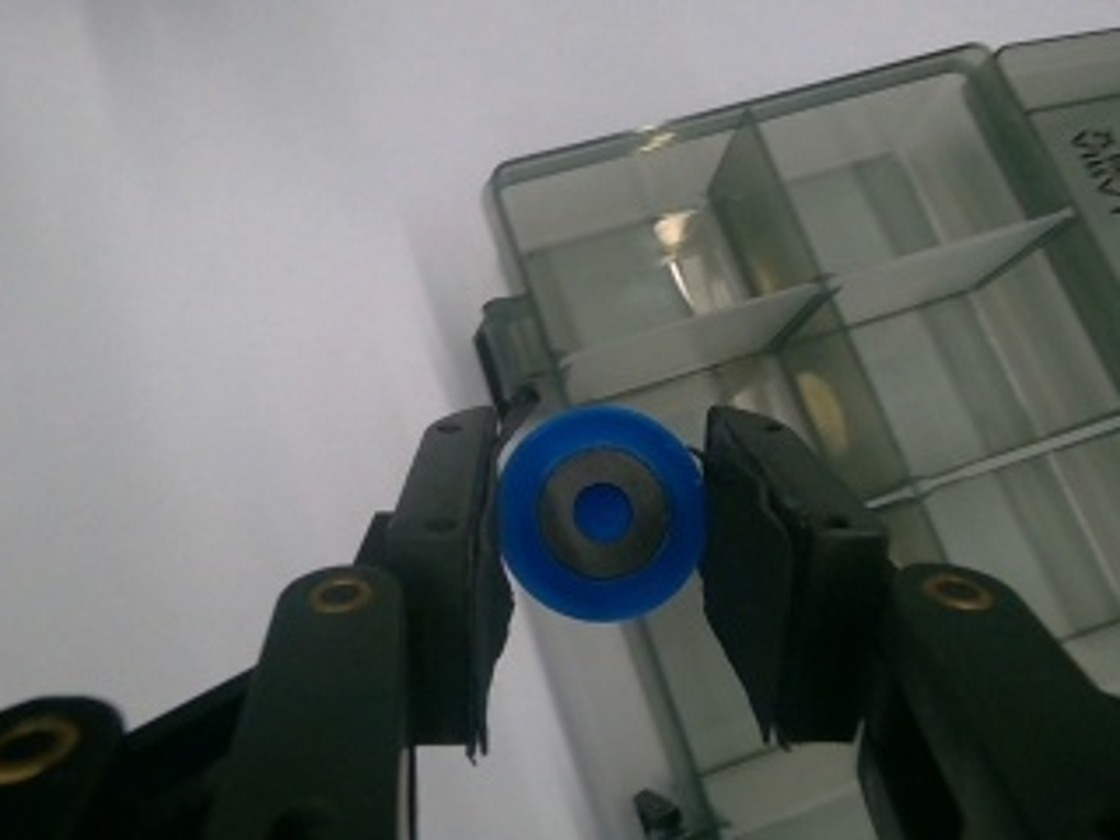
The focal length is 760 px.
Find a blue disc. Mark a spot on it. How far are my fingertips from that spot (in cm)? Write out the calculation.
Where the fingertips would meet: at (594, 464), depth ~ 11.2 cm
Blue disc: at (603, 509), depth ~ 8.9 cm
Ahead = object depth - fingertip depth = 8.9 - 11.2 = -2.3 cm
Right of the fingertips ~ -0.1 cm
Down from the fingertips ~ 0.4 cm
Straight-line distance = sqrt(ahead**2 + right**2 + down**2) = sqrt((-2.3)**2 + (-0.1)**2 + 0.4**2) = 2.3 cm
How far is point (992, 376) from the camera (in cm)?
20.9
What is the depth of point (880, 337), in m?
0.21
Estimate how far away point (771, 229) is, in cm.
18.6
